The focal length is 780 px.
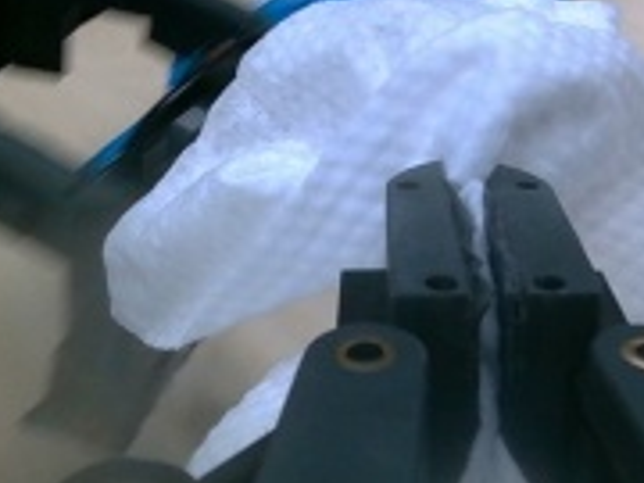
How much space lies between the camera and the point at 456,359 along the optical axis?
0.257ft

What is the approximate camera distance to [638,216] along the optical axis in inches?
4.60

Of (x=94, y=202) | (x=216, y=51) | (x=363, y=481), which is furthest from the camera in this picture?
(x=216, y=51)

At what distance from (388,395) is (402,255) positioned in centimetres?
2.1

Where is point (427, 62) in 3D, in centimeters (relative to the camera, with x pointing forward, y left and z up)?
(10.8, -1.5, 2.5)

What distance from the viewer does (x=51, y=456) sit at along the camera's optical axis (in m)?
0.304

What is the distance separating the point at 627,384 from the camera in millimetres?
65

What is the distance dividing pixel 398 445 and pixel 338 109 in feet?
0.232

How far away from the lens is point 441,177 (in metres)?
0.099

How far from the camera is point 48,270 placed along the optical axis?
383 mm

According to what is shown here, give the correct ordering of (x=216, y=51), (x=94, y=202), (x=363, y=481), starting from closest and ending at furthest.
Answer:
(x=363, y=481) < (x=94, y=202) < (x=216, y=51)

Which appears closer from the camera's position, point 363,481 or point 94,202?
point 363,481

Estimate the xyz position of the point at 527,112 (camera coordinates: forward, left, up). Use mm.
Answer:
(107, -29, 18)

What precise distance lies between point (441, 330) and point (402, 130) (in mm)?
39

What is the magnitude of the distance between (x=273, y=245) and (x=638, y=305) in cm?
5.6

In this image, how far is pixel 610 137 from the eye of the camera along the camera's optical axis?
0.115 m

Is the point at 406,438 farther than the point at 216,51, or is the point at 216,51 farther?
the point at 216,51

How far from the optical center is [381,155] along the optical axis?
10.9cm

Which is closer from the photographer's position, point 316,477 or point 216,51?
point 316,477

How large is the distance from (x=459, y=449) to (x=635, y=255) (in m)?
0.053

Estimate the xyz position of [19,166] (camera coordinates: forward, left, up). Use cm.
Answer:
(15.3, 5.7, 1.5)

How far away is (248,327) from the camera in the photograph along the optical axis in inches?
12.52
